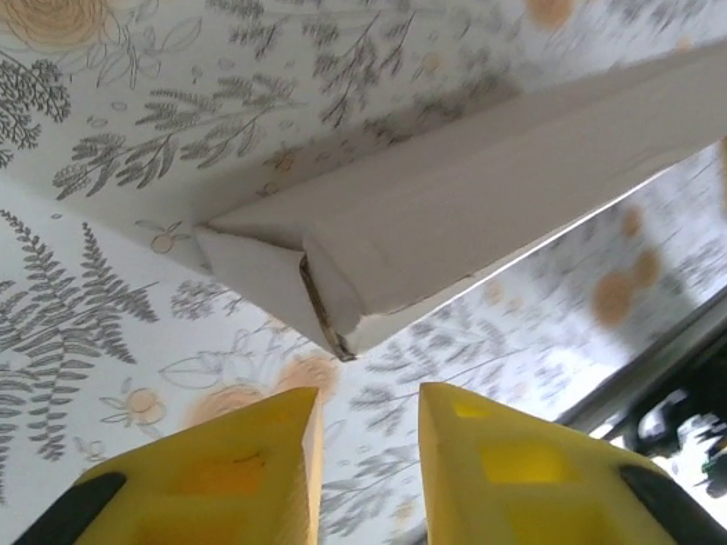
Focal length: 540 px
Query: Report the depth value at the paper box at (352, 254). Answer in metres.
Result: Its depth is about 0.112 m.
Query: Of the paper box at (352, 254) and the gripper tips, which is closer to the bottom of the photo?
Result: The gripper tips are closer to the bottom edge than the paper box at (352, 254).
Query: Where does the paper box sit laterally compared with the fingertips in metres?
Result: It's 0.004 m to the left.
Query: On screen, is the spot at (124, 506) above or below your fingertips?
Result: The spot at (124, 506) appears below the fingertips in the shot.
